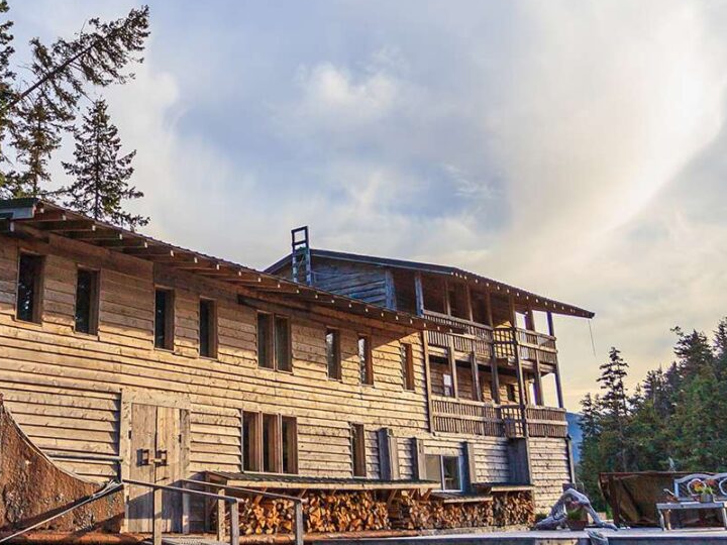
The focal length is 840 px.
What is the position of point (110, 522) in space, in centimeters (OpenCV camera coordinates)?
(-299, 296, 953)

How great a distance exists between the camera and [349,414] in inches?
686

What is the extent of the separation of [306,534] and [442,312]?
12.9 meters

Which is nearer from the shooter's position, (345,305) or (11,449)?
(11,449)

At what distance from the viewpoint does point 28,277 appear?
432 inches

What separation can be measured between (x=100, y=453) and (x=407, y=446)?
9.11 m

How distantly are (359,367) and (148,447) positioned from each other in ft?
22.0

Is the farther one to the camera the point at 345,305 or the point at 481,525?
the point at 481,525

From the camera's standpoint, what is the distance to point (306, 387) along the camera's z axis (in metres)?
16.2

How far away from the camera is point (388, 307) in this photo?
75.4 feet

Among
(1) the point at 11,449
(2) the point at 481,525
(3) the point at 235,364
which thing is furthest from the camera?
(2) the point at 481,525

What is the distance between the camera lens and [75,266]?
11565mm

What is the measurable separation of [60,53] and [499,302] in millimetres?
14954

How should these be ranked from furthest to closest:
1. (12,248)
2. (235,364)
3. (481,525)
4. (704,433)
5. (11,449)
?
(704,433)
(481,525)
(235,364)
(12,248)
(11,449)

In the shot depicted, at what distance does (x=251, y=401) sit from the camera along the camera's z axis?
14.7 metres

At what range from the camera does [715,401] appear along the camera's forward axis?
51.2 meters

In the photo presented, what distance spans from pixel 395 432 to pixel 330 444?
2523 millimetres

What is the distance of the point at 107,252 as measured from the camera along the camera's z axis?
12003 millimetres

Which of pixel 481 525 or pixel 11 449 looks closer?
pixel 11 449

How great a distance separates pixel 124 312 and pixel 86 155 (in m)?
19.8

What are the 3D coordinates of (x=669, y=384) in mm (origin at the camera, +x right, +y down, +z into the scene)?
(22670, 8723, 72264)

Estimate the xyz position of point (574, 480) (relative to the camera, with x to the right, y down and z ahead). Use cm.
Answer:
(644, 677, 2940)

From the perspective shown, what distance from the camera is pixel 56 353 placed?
35.9 feet
